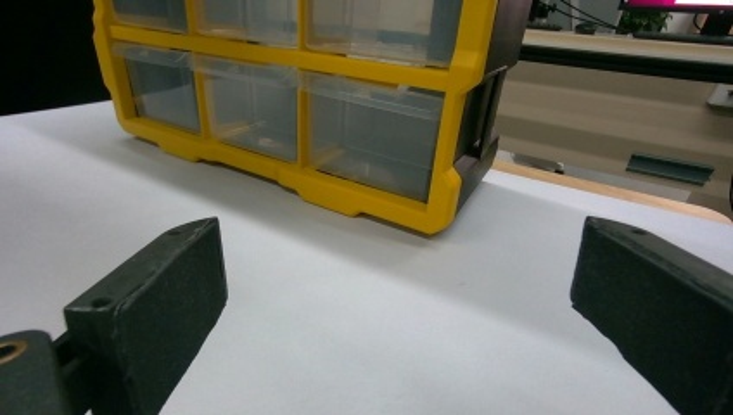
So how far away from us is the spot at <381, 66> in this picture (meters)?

about 0.252 m

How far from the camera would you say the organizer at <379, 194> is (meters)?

about 0.291 m

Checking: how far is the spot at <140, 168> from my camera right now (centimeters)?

about 36.6 cm

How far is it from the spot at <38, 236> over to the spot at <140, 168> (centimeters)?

about 12.3 cm

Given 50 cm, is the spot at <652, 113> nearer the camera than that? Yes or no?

no

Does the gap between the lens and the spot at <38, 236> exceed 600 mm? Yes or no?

no

